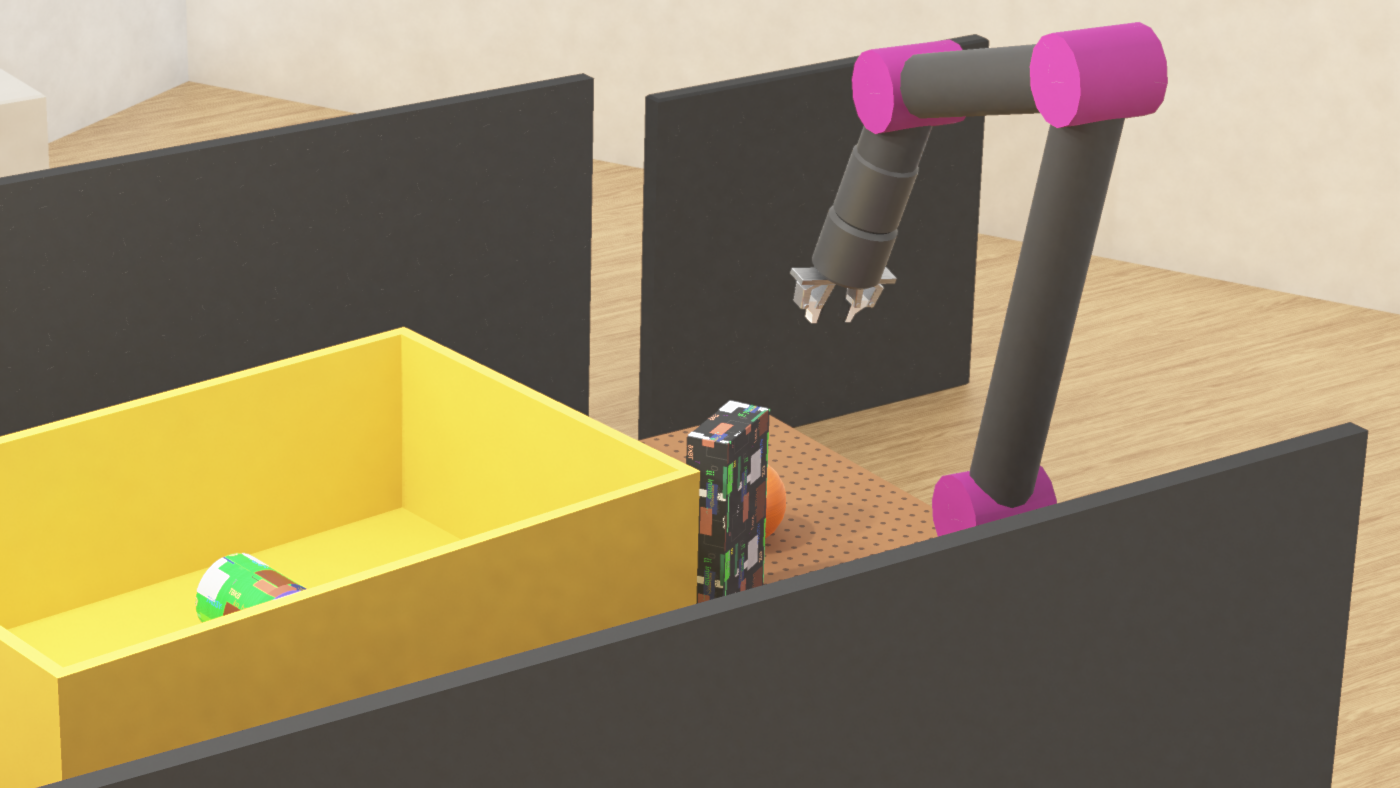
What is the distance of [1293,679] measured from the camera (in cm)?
286.2

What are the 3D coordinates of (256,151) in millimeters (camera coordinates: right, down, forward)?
(-421, -230, 3444)

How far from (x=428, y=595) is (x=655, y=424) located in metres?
2.709

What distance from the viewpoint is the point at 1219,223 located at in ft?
20.587

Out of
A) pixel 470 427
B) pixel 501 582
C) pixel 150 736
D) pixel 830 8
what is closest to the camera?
pixel 150 736

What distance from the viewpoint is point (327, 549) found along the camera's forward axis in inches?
124.66

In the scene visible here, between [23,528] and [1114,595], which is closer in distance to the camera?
[1114,595]

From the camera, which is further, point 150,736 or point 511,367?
point 511,367

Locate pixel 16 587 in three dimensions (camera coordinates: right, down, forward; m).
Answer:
(-0.565, 0.160, 2.997)

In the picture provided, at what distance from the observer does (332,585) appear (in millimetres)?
2712

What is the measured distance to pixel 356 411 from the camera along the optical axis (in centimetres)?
318.3

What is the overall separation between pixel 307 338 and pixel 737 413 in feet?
2.163

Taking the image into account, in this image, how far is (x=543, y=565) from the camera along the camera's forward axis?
9.330 ft

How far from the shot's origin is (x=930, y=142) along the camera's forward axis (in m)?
5.609

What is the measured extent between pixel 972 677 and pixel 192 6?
4748mm

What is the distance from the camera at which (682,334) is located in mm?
5448

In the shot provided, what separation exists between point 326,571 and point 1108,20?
3380 millimetres
